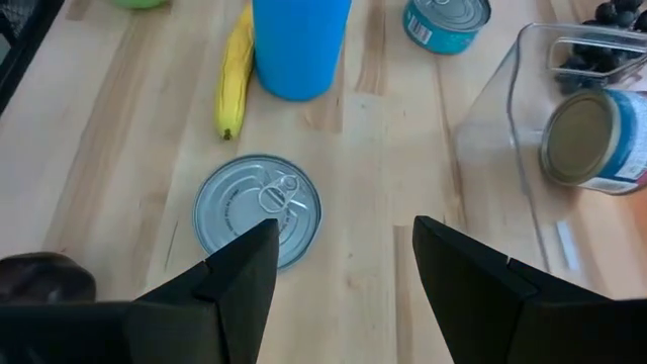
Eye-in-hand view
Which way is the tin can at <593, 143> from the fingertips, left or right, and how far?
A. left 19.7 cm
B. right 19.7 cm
B. right 19.7 cm

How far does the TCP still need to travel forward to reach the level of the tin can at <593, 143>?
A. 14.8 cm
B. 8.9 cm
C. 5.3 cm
A. 14.8 cm

